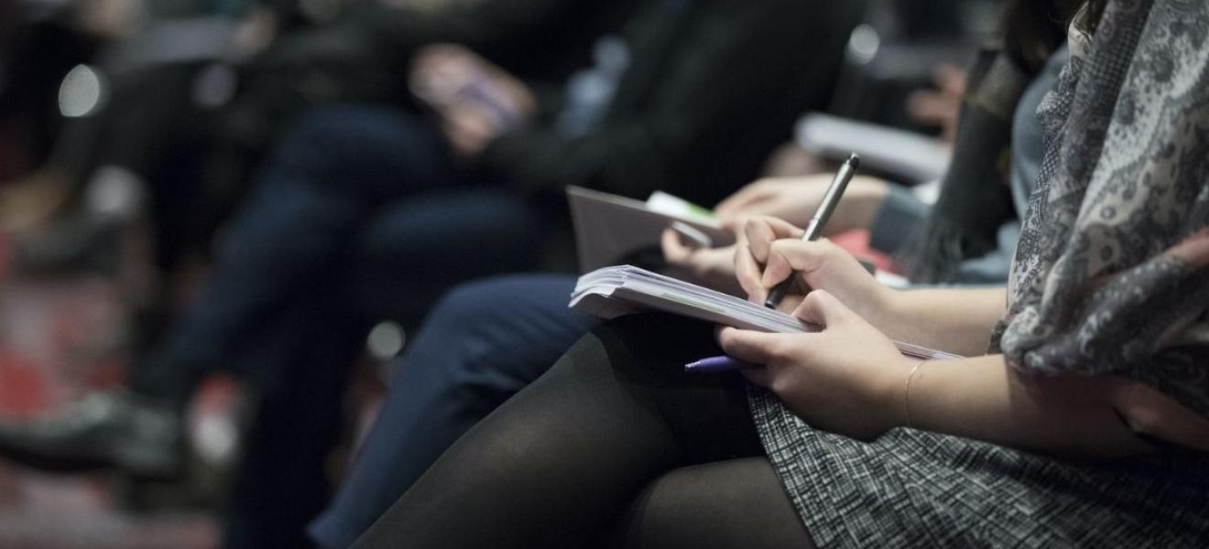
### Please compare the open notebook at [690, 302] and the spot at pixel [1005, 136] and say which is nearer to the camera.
the open notebook at [690, 302]

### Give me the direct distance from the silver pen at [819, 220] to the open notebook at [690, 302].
0.20 m

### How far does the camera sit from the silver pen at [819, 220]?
1.62 m

